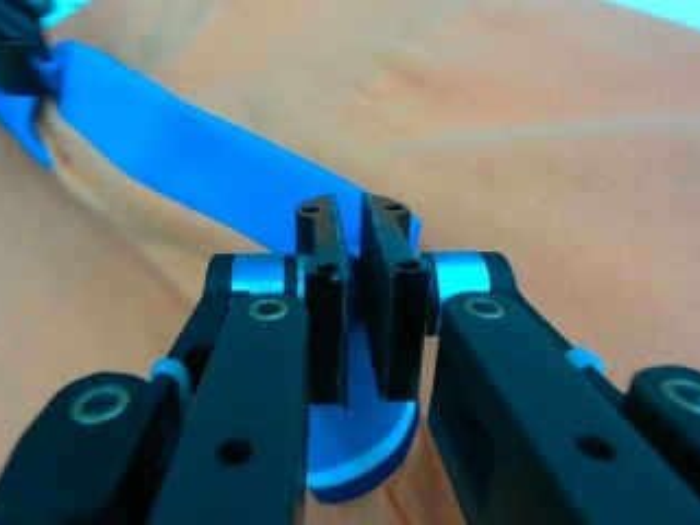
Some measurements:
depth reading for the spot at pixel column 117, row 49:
0.253 metres
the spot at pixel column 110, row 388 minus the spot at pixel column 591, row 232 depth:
-0.088 metres
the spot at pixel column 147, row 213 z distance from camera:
0.182 metres
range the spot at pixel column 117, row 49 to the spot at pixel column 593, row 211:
0.250 metres
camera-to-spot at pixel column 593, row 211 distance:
0.150 metres
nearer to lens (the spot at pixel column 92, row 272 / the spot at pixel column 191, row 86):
the spot at pixel column 92, row 272
